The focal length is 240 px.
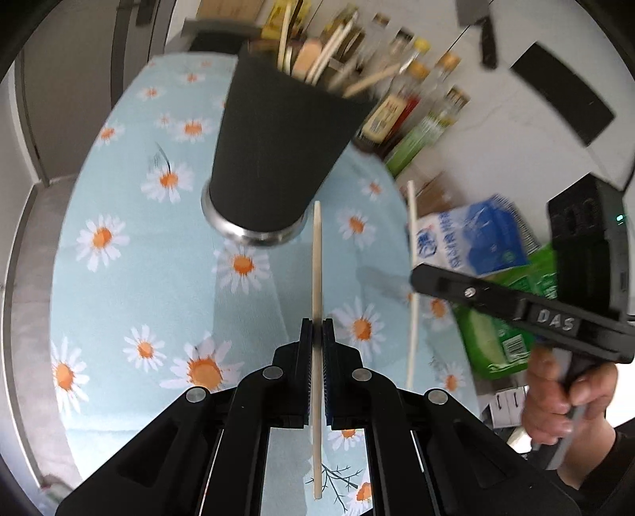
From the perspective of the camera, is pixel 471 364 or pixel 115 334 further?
pixel 471 364

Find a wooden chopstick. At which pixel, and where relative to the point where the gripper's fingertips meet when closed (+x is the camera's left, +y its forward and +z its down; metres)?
(316, 262), offset (0.001, 0.004, -0.036)

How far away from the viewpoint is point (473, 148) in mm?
310

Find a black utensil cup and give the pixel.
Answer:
[278,159]

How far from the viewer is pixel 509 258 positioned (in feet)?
0.79

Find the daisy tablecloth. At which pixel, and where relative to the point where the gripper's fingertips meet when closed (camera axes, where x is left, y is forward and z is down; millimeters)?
[131, 246], offset (172, 47, -52)

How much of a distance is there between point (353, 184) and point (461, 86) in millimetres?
286

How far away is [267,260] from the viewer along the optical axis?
0.23 m

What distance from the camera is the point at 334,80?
0.17m

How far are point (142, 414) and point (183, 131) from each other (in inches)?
13.00

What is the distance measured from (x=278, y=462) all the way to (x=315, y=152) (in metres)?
0.24

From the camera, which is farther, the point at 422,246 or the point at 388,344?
the point at 422,246

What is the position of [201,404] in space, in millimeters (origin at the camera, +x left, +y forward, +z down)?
(36, 60, 43)

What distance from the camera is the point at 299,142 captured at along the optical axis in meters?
0.14

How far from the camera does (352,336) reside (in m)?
0.23

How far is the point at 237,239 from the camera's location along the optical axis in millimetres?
227

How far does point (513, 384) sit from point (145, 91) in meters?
0.79

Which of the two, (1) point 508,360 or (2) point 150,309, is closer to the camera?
(2) point 150,309

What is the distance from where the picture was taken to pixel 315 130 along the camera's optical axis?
13.7 centimetres

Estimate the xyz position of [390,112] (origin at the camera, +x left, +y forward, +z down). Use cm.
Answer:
(-11.8, 33.5, -25.1)
